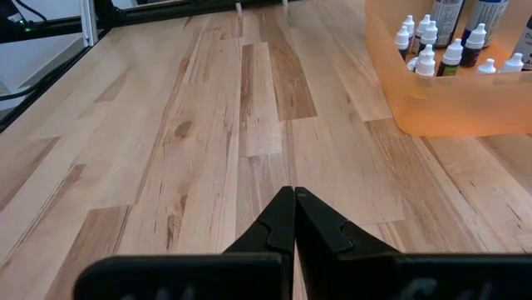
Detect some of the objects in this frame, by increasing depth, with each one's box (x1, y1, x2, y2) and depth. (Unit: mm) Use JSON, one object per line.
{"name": "orange plastic bin", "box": [366, 0, 532, 136], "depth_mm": 229}
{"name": "small dropper bottle", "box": [476, 58, 497, 74], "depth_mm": 252}
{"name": "small dropper bottle", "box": [500, 52, 524, 73], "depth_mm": 255}
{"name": "small dropper bottle", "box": [416, 53, 436, 77], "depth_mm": 280}
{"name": "small dropper bottle", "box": [436, 38, 463, 77], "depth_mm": 300}
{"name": "small dropper bottle", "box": [460, 23, 487, 67], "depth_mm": 317}
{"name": "small dropper bottle", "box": [420, 21, 438, 51], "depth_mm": 336}
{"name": "small dropper bottle", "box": [411, 14, 431, 55], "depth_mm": 340}
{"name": "small dropper bottle", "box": [394, 26, 409, 60], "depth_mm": 341}
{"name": "small dropper bottle", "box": [402, 15, 416, 49], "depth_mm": 348}

